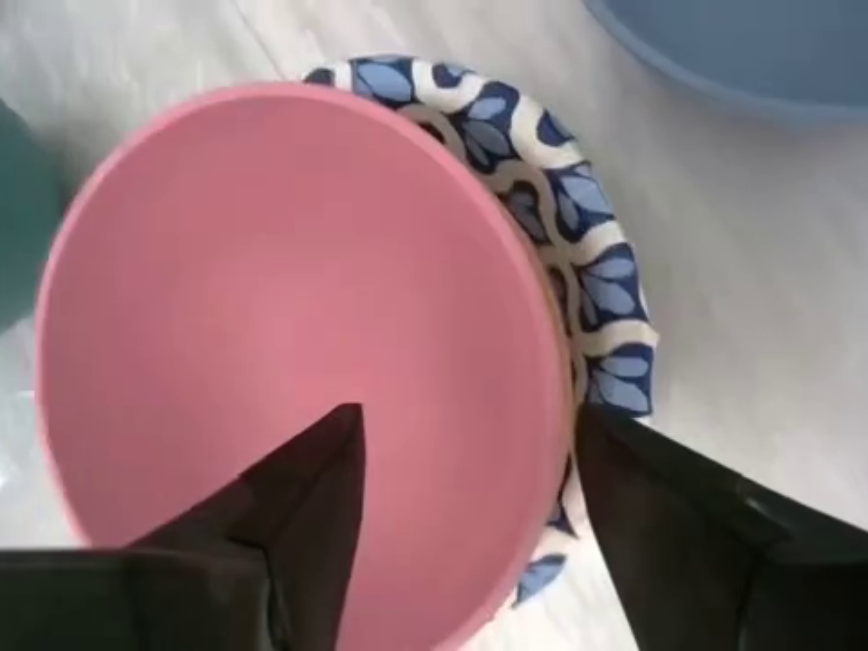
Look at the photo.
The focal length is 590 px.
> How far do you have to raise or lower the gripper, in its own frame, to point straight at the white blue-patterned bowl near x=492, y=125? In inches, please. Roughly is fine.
2 in up
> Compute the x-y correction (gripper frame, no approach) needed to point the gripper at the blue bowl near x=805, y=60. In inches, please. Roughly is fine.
4 in right, 3 in up
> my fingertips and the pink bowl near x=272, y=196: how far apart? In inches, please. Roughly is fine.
4 in
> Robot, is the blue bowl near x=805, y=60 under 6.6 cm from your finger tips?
No
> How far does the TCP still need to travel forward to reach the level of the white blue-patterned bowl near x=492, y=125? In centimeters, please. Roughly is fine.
8 cm
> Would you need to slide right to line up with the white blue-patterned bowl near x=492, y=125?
Yes
